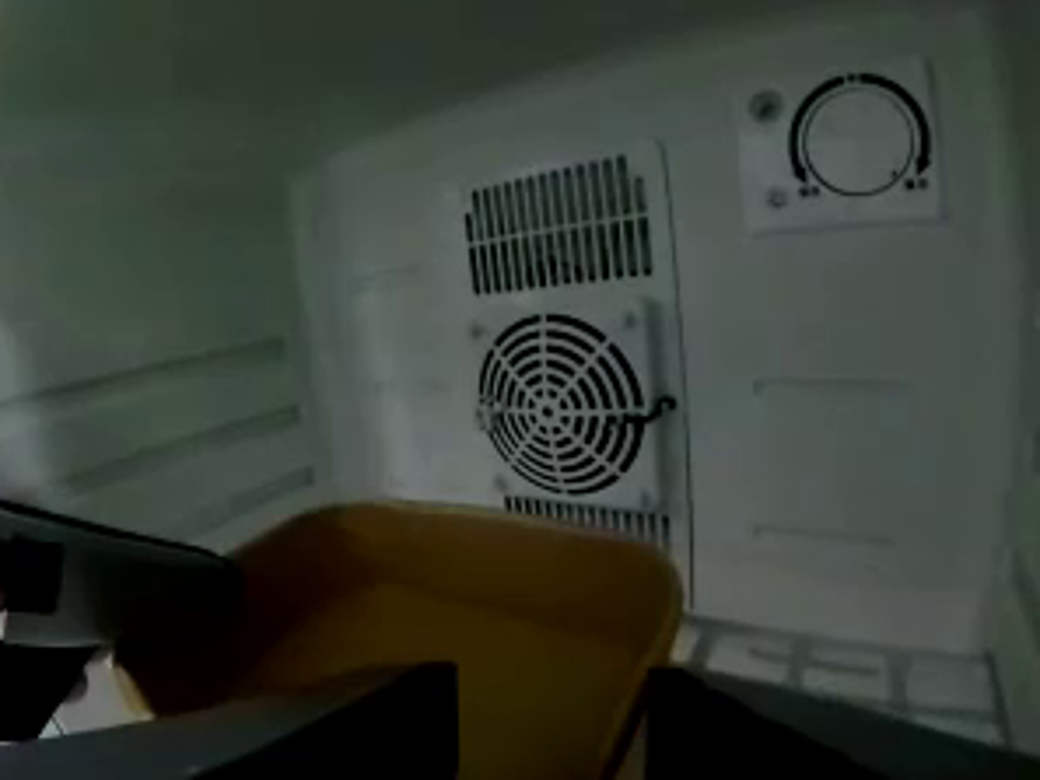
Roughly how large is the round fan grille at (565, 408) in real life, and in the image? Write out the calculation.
Actual size ≈ 8.0 cm
Edge pixels: (502, 329), (620, 477)
Apparent size = √((620 - 502)² + (477 - 329)²) = 189 px
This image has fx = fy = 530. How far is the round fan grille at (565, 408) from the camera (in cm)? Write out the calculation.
Distance from the camera = focal length · actual size / apparent size = 530 · 8.0 / 189 = 22.4 cm
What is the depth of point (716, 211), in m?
0.176
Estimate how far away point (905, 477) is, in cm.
16.3
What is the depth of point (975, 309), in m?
0.137
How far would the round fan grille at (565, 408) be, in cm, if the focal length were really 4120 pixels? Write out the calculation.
Distance from the camera = focal length · actual size / apparent size = 4120 · 8.0 / 189 = 174.4 cm
